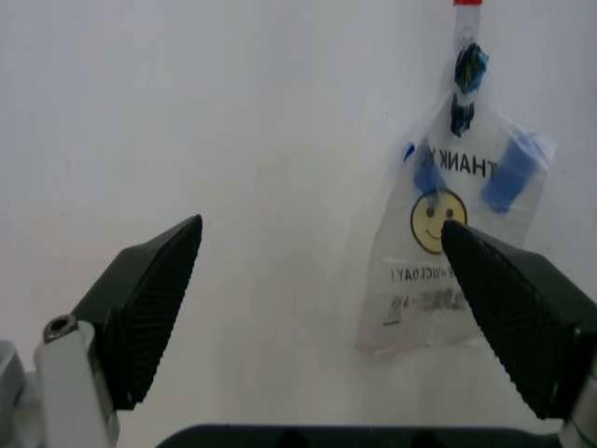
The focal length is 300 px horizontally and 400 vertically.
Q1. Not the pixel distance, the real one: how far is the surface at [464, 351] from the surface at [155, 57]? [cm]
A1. I'd say 66.9 centimetres.

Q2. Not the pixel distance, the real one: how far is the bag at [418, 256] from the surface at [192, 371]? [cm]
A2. I'd say 42.5 centimetres.

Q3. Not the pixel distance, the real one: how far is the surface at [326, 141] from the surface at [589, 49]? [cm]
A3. I'd say 47.6 centimetres.

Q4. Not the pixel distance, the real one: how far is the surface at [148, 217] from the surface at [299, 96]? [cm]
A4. I'd say 27.1 centimetres.

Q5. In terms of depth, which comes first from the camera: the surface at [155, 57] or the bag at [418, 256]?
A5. It's the surface at [155, 57].

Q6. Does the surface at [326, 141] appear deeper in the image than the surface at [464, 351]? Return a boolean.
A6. false

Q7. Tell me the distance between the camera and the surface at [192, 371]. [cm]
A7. Around 51.8 centimetres.

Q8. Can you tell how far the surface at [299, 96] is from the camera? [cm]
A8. It's about 46.2 centimetres away.

